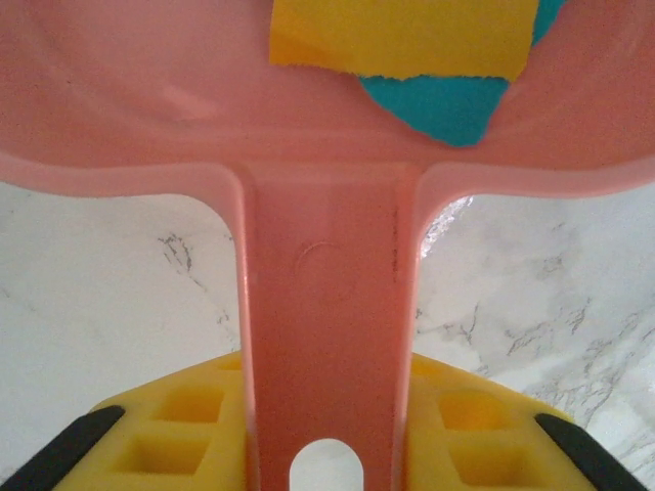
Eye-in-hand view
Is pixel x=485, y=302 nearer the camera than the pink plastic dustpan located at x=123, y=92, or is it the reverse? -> the pink plastic dustpan located at x=123, y=92
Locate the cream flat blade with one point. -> can't see any cream flat blade
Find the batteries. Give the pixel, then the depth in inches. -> no batteries visible
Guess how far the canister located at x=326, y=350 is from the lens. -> not in frame
